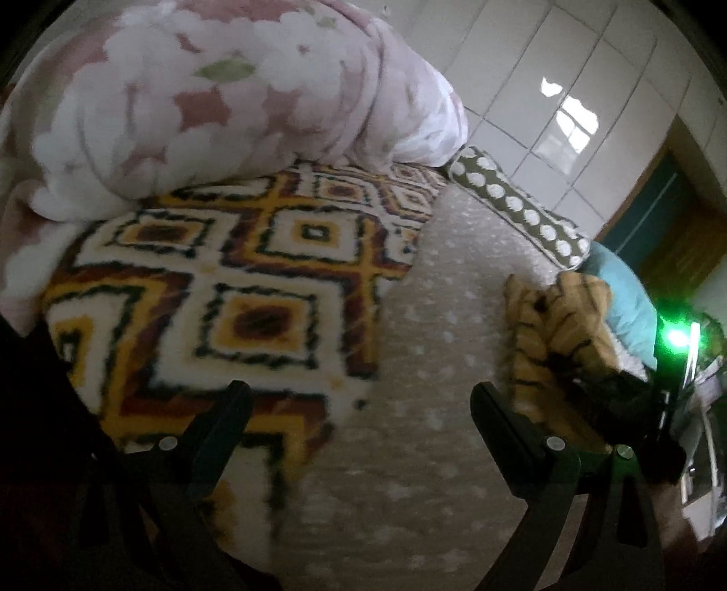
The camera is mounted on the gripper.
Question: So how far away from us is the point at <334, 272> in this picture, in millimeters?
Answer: Somewhere near 244 mm.

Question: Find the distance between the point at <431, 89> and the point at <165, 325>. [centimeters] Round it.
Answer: Straight line: 48 cm.

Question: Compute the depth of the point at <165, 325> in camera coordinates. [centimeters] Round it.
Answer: The point at <165, 325> sits about 14 cm away.

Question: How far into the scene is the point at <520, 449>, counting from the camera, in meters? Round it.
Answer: It's roughly 0.07 m from the lens.

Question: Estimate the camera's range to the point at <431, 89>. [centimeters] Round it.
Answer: Around 34 cm.

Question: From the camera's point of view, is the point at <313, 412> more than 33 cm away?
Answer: No.

